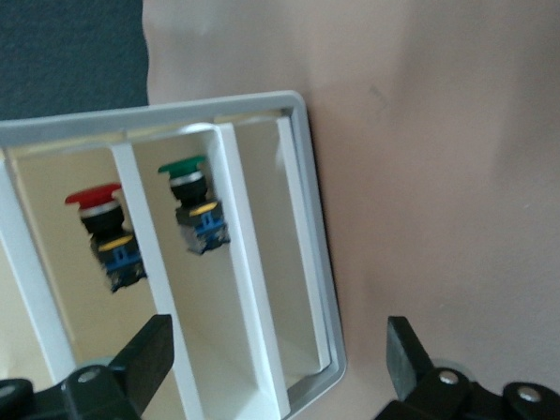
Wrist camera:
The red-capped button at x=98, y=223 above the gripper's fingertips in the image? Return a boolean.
True.

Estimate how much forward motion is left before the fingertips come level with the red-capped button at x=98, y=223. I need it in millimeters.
Estimated 102 millimeters.

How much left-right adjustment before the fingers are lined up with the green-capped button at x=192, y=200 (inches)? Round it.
About 3 inches left.

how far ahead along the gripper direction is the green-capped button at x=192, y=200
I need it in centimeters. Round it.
Around 14 centimeters to go.

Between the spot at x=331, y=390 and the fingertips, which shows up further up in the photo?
In the photo, the fingertips appear further up.

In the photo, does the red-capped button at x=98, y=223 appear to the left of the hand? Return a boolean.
True

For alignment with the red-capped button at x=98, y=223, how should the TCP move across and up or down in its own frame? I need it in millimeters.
You'd move 139 millimeters left and 35 millimeters up.

